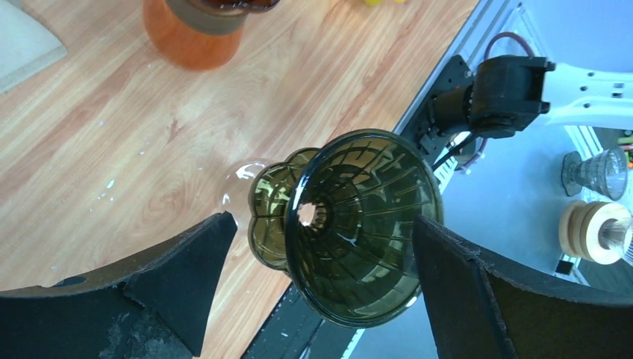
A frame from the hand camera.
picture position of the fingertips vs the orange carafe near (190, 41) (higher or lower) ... Lower.
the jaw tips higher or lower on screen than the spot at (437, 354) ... Higher.
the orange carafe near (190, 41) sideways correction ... Left: 0.112 metres.
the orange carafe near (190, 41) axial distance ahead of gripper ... 0.185 metres.
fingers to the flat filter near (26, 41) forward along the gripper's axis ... 0.165 metres.
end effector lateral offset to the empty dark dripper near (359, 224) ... Right: 0.027 metres.
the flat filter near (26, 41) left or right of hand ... Left.
